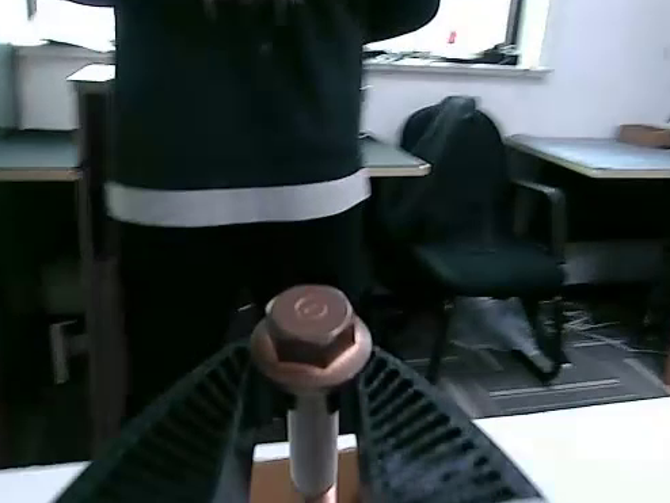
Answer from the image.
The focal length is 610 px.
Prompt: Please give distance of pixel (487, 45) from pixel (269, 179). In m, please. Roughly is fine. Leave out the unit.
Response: 1.6

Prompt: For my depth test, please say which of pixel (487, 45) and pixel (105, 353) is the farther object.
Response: pixel (487, 45)

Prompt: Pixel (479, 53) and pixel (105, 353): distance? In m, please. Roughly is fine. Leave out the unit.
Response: 1.6

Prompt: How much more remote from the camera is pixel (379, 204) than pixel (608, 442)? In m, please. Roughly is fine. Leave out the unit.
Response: 1.3

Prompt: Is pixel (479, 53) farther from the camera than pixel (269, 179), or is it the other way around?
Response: pixel (479, 53)

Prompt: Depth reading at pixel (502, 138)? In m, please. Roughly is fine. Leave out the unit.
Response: 2.0

